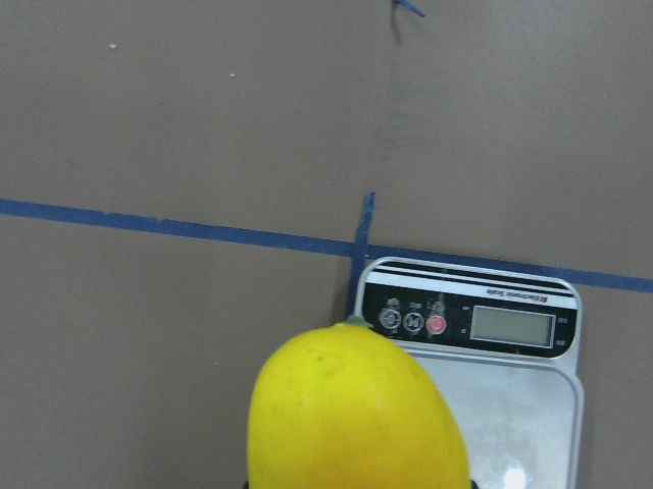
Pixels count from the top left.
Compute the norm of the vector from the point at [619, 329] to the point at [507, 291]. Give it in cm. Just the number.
9.6
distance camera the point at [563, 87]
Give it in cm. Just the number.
33.2
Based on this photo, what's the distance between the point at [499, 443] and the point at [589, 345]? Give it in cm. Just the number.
9.7
